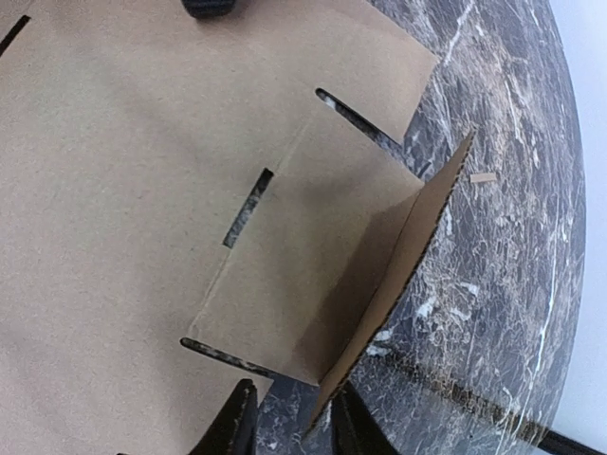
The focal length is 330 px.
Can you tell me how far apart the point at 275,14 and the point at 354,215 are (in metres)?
0.087

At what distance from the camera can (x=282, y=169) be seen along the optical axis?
0.375 ft

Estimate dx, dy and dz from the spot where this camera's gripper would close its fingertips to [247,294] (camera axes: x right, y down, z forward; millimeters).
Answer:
(-17, -28, 19)

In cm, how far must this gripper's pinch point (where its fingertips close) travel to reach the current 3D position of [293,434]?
5.4

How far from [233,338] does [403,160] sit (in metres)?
0.104

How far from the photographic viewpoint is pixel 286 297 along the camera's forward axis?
120 millimetres

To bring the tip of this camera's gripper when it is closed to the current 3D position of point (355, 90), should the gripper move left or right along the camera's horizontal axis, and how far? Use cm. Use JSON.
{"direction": "right", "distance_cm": 2.5}

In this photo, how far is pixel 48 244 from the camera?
82 millimetres

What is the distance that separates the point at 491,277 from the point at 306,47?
17.4cm

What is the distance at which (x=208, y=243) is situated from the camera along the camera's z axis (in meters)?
0.105

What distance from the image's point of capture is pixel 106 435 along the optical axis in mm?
92

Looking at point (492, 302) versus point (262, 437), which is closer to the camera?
point (262, 437)

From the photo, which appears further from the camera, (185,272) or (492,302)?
(492,302)

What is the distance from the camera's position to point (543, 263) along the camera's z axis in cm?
22.5

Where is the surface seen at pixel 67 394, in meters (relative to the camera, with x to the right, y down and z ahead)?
(-0.081, 0.059, 0.086)

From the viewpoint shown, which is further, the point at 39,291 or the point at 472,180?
the point at 472,180

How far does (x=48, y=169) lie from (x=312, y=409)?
140 millimetres

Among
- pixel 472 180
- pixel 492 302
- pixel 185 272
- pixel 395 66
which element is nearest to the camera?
pixel 185 272

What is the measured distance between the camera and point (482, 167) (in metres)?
0.168

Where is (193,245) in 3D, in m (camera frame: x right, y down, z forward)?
(-0.033, 0.006, 0.103)

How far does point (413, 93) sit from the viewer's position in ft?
0.461

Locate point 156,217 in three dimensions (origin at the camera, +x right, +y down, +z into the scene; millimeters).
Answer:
(-44, -3, 97)

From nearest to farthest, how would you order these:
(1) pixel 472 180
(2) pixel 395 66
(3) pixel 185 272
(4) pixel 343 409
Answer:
(4) pixel 343 409 < (3) pixel 185 272 < (2) pixel 395 66 < (1) pixel 472 180

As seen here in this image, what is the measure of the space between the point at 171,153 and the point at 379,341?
12.0cm

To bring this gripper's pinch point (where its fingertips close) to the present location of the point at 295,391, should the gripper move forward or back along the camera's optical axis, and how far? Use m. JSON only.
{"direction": "forward", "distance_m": 0.032}

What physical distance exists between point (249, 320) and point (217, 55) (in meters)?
0.095

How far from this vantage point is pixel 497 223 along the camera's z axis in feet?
0.590
